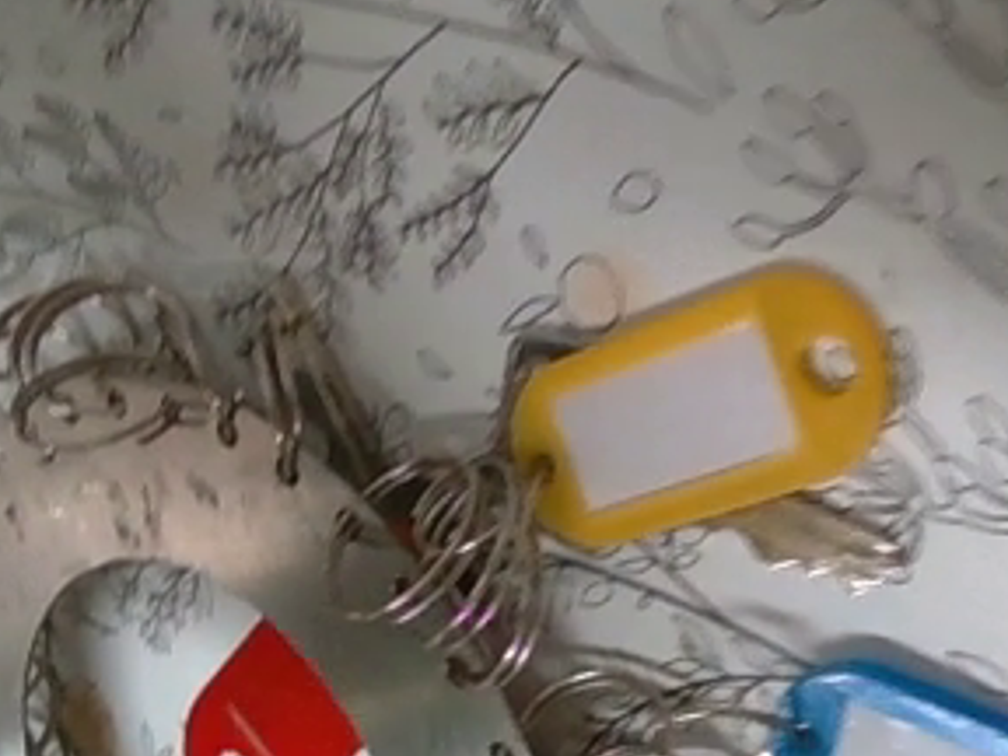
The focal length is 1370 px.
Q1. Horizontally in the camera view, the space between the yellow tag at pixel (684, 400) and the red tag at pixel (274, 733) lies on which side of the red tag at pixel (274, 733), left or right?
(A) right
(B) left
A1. A

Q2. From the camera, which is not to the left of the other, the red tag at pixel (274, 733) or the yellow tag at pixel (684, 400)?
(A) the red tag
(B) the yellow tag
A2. B

